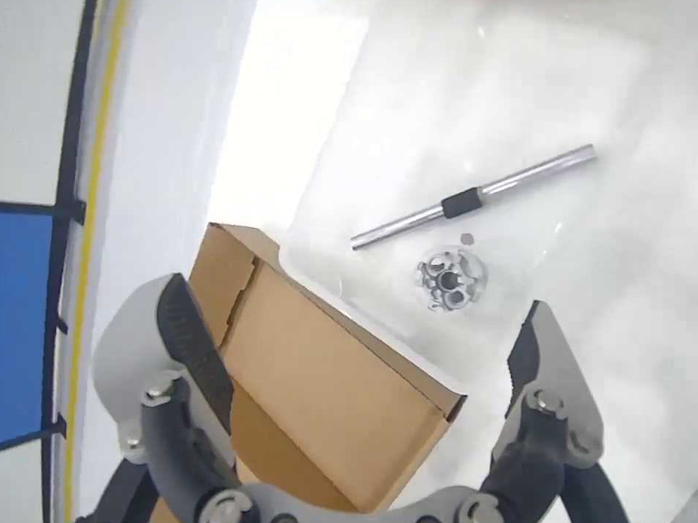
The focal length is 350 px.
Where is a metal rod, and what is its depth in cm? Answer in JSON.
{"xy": [480, 195], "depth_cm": 29.0}
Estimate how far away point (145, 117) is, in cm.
120.7
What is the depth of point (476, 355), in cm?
31.5
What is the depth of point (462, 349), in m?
0.321
